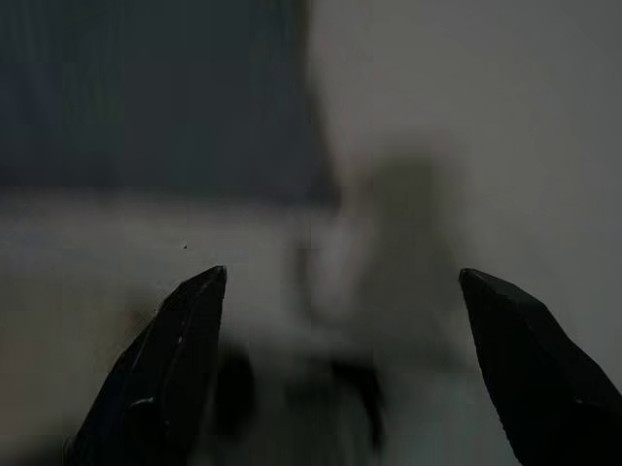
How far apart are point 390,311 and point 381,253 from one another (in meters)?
0.033

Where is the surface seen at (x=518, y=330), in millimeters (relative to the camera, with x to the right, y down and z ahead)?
(44, 22, 84)

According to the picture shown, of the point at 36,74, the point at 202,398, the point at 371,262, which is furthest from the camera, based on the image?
the point at 371,262

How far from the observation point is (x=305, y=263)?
23.1cm

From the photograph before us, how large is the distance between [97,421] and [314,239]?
0.175 meters

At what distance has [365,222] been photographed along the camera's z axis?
231mm

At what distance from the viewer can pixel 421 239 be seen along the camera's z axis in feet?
0.739

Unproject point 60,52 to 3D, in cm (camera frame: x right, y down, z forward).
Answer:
(-10.7, -7.5, 16.8)

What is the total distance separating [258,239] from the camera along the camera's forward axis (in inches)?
9.28

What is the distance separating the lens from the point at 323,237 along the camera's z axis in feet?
0.764

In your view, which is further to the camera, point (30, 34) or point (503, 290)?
point (30, 34)

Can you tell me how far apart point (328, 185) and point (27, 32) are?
6.27 inches

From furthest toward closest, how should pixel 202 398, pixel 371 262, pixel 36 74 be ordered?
pixel 371 262 > pixel 36 74 > pixel 202 398

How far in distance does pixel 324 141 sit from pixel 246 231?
73 mm

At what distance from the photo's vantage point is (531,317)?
0.083m

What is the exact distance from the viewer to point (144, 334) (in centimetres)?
8.0

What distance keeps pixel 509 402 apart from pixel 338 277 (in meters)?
0.146

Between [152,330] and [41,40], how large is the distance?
157 mm

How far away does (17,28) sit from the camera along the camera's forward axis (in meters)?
0.167

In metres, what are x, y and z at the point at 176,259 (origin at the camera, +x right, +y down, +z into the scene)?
(-0.083, 0.019, 0.242)

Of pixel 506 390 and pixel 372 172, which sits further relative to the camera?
pixel 372 172

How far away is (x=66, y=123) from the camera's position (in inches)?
6.76

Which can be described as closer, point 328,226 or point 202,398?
point 202,398
